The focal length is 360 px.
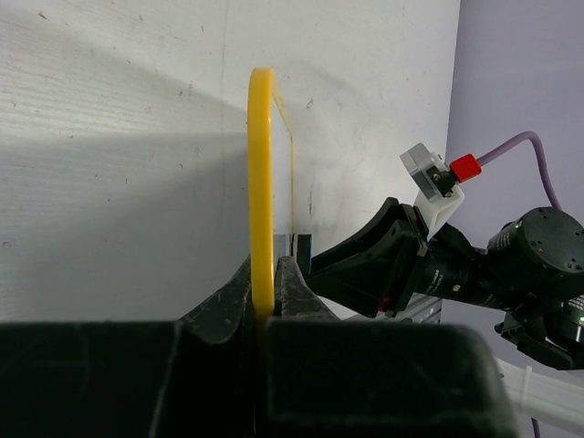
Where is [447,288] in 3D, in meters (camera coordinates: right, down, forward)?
(0.151, 0.062, 0.330)

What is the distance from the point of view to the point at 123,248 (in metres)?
0.26

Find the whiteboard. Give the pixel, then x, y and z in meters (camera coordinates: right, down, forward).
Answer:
(262,183), at (-0.005, -0.009, 0.083)

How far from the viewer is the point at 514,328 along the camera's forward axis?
32.9 cm

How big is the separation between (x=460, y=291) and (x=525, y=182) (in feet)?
1.76

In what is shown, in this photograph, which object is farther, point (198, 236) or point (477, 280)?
point (477, 280)

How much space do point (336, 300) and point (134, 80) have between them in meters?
0.26

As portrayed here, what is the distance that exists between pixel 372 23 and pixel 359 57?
0.210 ft

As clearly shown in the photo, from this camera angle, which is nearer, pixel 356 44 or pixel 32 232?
pixel 32 232

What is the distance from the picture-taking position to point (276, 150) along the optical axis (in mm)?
365

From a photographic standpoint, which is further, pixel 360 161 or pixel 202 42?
pixel 360 161

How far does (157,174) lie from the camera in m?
0.27

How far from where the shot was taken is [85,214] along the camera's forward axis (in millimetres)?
232

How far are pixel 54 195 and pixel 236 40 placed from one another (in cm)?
19.6

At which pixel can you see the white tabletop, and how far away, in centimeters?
[119, 136], 24.3 centimeters

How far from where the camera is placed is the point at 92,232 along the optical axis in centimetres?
23.7

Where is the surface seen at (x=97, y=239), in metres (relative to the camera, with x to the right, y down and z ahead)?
(-0.127, 0.012, 0.240)

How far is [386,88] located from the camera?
0.54m

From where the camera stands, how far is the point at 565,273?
26.5 centimetres
